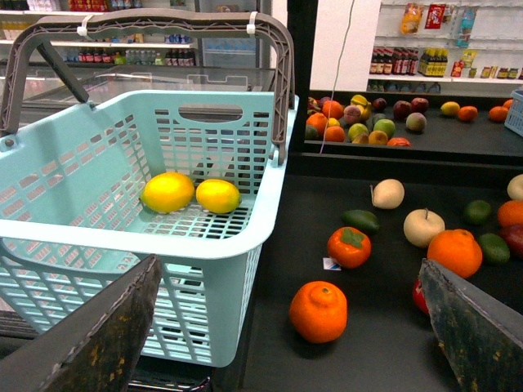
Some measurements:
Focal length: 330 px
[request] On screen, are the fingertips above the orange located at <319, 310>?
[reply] Yes.
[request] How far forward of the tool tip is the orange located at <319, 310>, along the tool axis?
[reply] It's 26.3 centimetres.
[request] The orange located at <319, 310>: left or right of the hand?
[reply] My answer: right.
